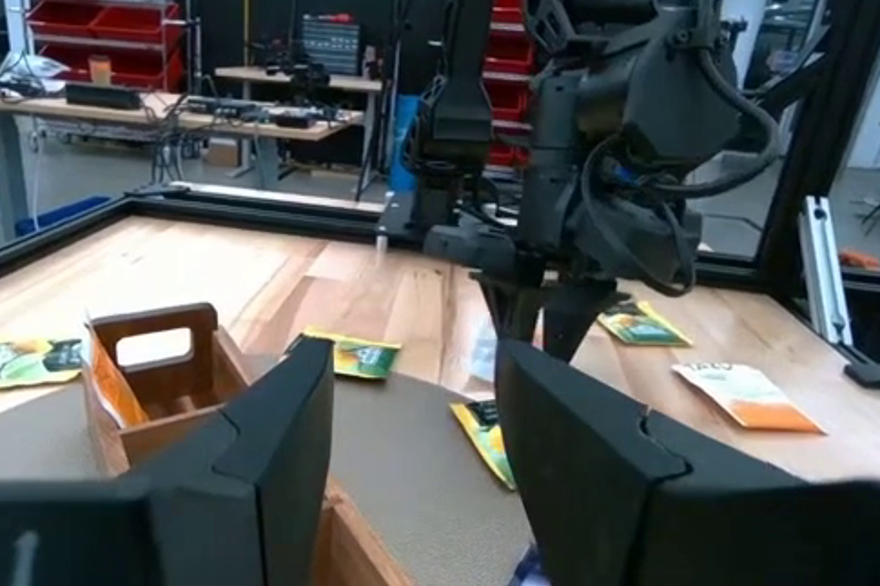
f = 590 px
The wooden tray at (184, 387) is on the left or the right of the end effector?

Left.

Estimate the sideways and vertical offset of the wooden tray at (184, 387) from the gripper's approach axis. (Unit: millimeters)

115 millimeters to the left; 126 millimeters down.

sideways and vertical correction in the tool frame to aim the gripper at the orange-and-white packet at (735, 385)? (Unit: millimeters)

258 millimeters to the right; 170 millimeters down.

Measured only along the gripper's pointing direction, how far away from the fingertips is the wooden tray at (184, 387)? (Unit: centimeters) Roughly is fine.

20 centimeters.

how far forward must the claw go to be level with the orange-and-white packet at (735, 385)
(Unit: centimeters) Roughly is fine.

27 centimeters.

